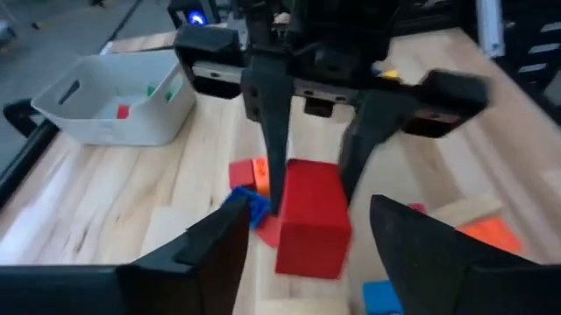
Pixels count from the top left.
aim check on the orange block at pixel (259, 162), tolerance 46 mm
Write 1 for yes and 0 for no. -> 0
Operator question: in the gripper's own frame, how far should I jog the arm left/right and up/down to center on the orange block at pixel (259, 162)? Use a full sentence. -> To line the gripper up with the orange block at pixel (259, 162) in its own frame, it should move 39 mm to the left and 65 mm down.
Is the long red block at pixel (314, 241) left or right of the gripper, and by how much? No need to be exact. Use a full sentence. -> Laterally, the long red block at pixel (314, 241) lies away from the gripper tips by 2 mm to the right.
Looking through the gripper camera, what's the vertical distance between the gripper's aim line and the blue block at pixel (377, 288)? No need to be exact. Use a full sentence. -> The up/down offset of the blue block at pixel (377, 288) from the tool axis, in the gripper's frame, is 128 mm down.
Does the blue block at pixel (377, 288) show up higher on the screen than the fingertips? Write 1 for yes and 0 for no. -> 0.
